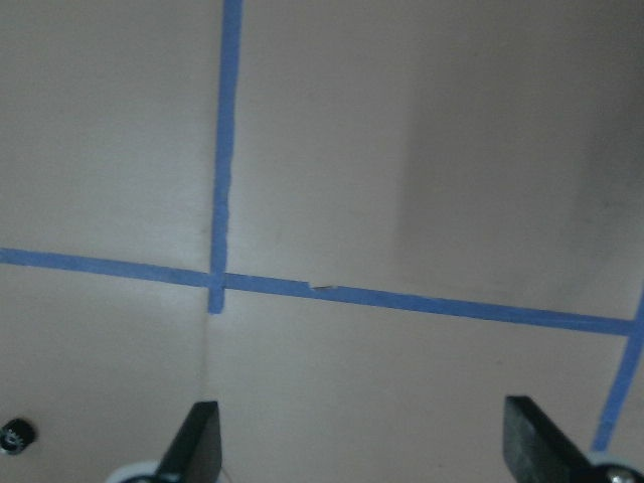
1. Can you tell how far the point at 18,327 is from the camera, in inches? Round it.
12 in.
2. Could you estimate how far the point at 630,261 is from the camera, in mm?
256 mm.
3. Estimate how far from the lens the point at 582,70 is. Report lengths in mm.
232 mm.
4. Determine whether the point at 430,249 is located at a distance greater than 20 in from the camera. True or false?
False.
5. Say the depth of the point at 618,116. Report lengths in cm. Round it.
24 cm.
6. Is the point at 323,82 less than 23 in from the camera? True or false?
True.
